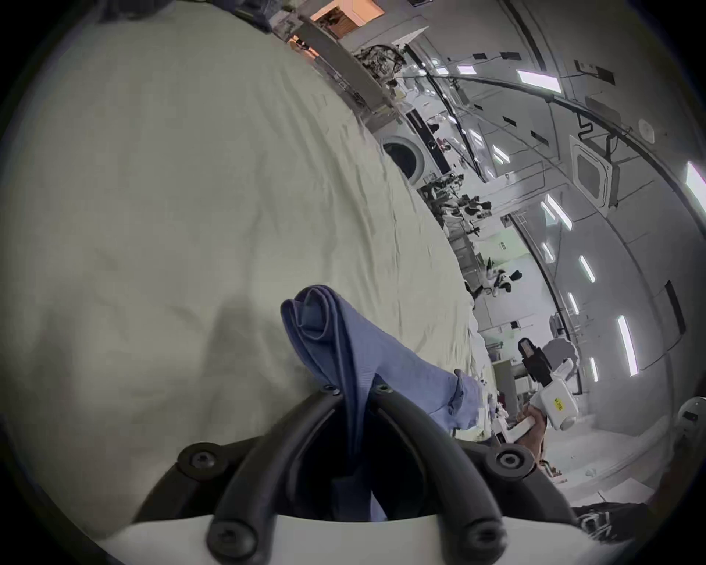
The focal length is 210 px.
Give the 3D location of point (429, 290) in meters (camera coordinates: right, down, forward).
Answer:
(0.205, 0.021, 0.539)

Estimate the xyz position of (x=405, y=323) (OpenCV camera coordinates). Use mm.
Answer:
(94, 72, 363)

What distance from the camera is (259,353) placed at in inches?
5.57

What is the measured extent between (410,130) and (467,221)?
12.479ft

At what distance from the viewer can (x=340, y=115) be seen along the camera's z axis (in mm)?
499

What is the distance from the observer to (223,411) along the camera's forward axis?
0.340 ft

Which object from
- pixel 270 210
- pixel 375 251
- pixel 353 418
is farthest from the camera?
pixel 375 251

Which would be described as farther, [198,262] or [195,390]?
[198,262]

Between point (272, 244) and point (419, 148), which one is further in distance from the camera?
point (419, 148)

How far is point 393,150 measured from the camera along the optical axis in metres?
1.34

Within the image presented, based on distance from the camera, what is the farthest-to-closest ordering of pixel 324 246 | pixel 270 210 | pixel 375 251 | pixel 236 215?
pixel 375 251, pixel 324 246, pixel 270 210, pixel 236 215

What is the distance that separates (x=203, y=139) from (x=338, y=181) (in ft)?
0.73

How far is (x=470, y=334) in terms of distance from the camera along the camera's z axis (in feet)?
2.73

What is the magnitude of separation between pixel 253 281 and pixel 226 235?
0.142 ft

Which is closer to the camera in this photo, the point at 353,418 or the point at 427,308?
the point at 353,418

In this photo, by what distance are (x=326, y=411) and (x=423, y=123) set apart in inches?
64.21

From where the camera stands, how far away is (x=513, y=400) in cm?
239.8

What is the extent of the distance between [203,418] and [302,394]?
84mm

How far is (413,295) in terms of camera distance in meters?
0.43

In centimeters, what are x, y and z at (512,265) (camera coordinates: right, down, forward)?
(405.1, -44.3, 434.5)

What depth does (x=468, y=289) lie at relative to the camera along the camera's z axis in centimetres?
421.7

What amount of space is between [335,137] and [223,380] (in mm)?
462

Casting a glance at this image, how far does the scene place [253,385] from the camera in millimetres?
129
